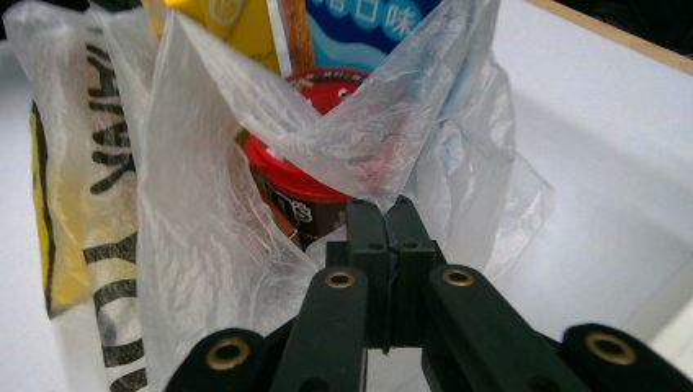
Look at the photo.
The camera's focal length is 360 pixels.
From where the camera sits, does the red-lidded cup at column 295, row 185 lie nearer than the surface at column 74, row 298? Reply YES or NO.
YES.
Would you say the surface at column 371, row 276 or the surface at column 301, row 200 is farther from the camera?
The surface at column 301, row 200.
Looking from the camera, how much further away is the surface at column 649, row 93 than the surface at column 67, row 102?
10.6 centimeters.
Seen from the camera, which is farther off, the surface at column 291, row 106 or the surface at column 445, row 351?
The surface at column 291, row 106.
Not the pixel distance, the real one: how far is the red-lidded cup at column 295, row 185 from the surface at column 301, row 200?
0.6 centimeters.
